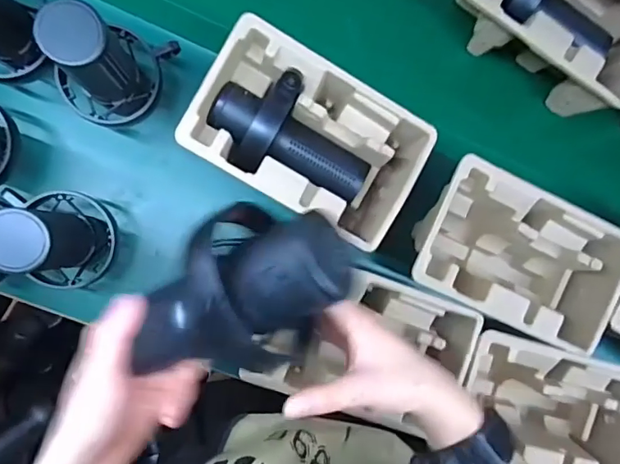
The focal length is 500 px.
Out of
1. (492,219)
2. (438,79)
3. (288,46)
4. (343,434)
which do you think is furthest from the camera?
(438,79)

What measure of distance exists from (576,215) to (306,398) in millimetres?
403

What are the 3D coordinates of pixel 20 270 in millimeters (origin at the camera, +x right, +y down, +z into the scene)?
(-235, 32, 412)

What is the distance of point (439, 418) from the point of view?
341 millimetres

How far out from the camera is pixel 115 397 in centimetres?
31.9

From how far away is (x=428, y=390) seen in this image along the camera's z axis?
1.126 feet

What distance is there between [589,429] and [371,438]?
0.34m

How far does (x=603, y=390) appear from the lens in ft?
1.83

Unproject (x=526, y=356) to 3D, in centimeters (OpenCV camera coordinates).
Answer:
(23.7, 13.6, 52.8)

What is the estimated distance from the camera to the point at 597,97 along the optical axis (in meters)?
0.56

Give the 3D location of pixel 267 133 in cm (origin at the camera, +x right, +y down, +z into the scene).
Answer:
(-4.0, -9.5, 49.6)

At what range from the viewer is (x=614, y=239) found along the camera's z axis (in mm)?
555

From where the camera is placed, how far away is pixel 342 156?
0.55 m

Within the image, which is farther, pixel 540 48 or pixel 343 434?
pixel 540 48

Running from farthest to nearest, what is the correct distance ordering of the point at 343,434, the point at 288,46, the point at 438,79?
the point at 438,79 → the point at 288,46 → the point at 343,434

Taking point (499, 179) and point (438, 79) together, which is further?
point (438, 79)

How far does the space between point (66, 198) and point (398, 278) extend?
1.169 feet

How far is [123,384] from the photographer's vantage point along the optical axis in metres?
0.32

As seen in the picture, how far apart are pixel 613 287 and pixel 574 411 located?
0.18 meters

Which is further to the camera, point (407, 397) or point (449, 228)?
point (449, 228)

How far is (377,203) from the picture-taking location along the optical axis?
1.831 ft

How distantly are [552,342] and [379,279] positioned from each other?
0.20m

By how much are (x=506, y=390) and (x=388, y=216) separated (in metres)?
0.33
